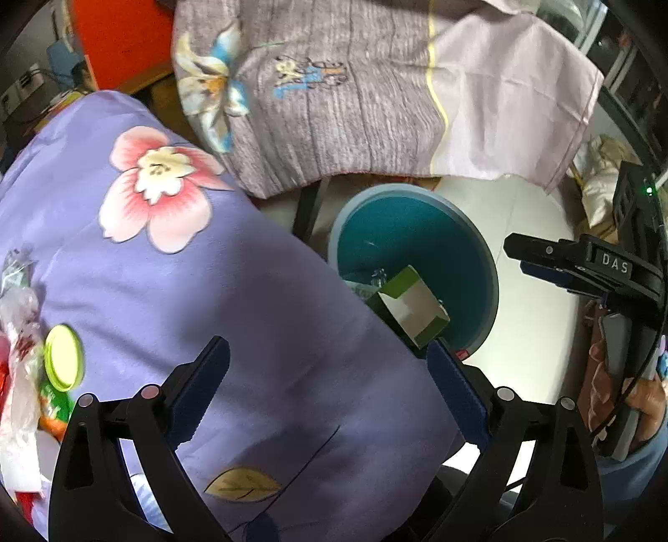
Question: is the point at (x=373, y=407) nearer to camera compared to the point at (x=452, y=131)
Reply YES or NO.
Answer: YES.

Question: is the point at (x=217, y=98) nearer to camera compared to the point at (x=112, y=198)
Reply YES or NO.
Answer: NO.

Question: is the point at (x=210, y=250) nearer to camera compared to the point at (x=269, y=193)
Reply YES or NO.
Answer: YES.

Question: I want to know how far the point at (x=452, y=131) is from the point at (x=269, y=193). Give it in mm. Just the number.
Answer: 397

